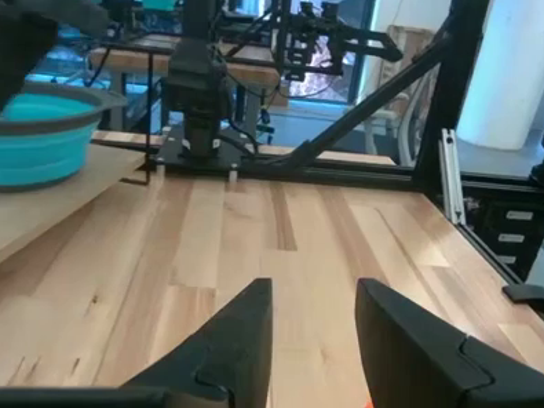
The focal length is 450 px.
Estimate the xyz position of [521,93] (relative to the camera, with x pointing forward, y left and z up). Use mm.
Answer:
(3699, -2088, 927)

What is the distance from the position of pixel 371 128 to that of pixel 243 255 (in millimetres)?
2080

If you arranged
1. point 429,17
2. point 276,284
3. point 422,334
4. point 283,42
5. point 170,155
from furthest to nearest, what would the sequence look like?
point 429,17 > point 283,42 > point 170,155 > point 276,284 > point 422,334

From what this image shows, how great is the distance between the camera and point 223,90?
2.074 feet

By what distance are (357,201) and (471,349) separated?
595mm

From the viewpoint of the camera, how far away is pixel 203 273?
1.447 ft

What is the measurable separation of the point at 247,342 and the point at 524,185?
2.627 feet

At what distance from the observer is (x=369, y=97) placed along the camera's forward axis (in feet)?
2.197

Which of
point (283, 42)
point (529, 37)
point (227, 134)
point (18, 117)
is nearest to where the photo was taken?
point (18, 117)

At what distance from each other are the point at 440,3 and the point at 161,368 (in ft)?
14.965

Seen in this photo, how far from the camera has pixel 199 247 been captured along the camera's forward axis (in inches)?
19.12

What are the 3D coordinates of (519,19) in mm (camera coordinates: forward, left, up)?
(3569, -1996, 1478)

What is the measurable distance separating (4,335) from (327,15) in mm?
1964

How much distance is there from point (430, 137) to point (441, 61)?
0.370 feet

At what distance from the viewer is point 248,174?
2.265 feet

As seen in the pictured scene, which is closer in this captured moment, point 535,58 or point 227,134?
point 227,134

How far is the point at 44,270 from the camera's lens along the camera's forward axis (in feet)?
1.360

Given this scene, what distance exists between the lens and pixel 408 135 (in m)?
2.236

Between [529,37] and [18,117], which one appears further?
[529,37]

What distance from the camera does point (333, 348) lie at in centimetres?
36.0

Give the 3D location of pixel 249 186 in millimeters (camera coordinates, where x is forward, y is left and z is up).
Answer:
(664, 32, 25)

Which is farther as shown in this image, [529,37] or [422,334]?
[529,37]

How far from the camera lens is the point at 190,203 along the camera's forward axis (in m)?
0.589
